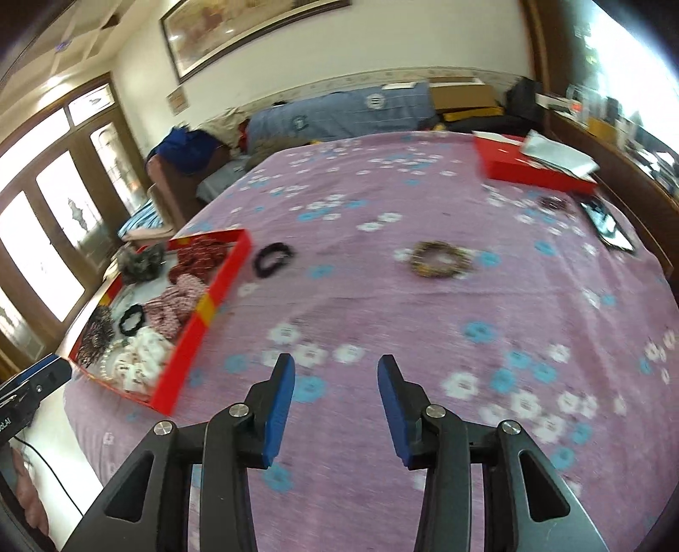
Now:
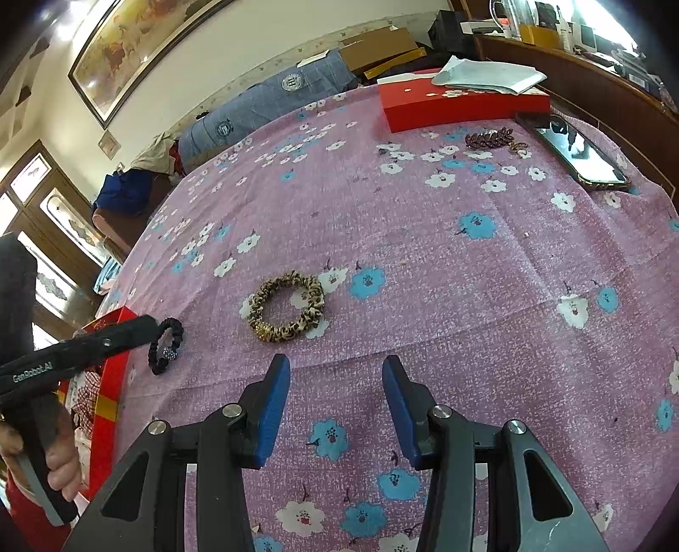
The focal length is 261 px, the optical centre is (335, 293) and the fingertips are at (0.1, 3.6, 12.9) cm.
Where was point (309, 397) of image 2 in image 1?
[461, 309]
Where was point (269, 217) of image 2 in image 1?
[405, 205]
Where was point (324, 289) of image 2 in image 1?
[467, 257]
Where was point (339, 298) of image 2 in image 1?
[475, 263]
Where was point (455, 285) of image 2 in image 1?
[535, 272]
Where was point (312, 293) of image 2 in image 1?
[461, 255]
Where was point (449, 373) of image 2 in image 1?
[536, 308]
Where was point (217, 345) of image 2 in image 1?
[375, 273]
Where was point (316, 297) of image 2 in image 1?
[464, 258]
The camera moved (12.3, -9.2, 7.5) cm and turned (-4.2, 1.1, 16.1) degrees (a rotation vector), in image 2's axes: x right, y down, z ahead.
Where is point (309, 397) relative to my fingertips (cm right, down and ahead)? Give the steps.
Match in image 1: (461, 309)
Lens distortion: too large to triangulate
Depth by eye ≈ 13.9 cm
Right of the camera ≈ -1.5 cm
Down from the camera ≈ 5.9 cm
Offset = (right, down, depth) − fingertips = (-1.5, 5.9, 13.9) − (0.1, 3.6, 12.9) = (-1.6, 2.3, 1.0) cm
Between the fingers? no
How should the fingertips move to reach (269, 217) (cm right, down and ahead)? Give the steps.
Match in image 1: (405, 205)
Lens distortion: too large to triangulate
Depth by eye ≈ 26.5 cm
Right of the camera ≈ -7.0 cm
Down from the camera ≈ -8.1 cm
Offset = (right, down, depth) − fingertips = (-7.0, -8.1, 26.5) − (0.1, 3.6, 12.9) = (-7.1, -11.7, 13.6) cm
Between the fingers? no
